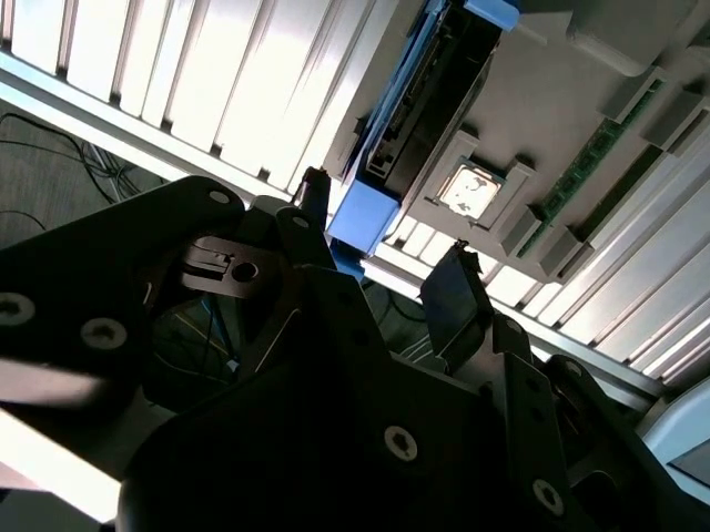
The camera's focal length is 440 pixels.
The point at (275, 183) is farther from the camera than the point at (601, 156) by 0.07 m.
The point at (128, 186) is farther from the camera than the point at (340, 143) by 0.96 m.
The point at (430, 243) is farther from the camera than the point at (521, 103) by 0.07 m.
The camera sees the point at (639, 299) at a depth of 0.36 m.
